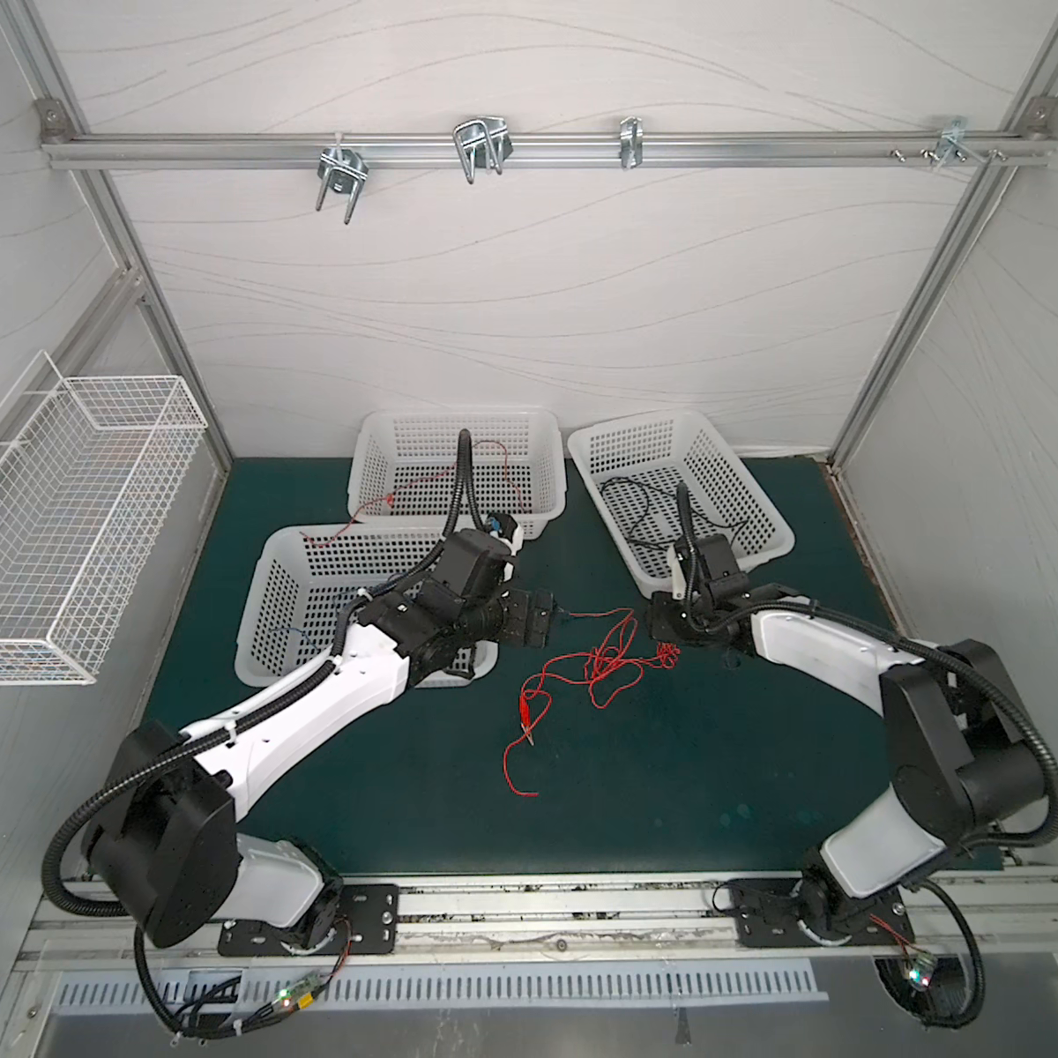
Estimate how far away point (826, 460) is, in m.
1.28
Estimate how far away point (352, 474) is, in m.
1.09
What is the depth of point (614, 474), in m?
1.20
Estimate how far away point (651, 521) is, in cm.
114.2
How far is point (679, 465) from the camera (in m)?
1.23
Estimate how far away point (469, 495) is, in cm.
72.9
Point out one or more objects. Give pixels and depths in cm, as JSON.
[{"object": "white basket", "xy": [631, 469], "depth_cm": 121.3}]
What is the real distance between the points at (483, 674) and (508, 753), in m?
0.12
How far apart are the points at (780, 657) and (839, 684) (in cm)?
7.6
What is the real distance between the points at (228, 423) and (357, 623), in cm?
80.0
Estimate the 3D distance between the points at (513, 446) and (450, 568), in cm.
62.2
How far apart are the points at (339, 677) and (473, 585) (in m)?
0.16
